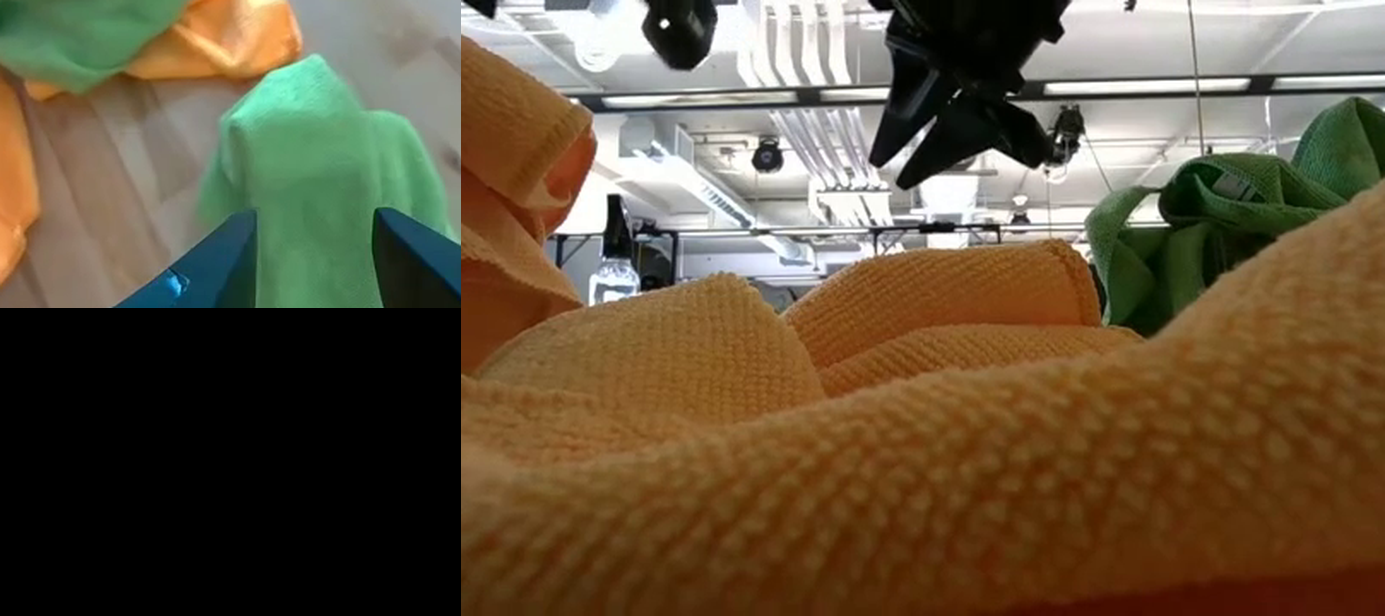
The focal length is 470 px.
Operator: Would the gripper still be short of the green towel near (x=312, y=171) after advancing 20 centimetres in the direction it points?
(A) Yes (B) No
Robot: (B)
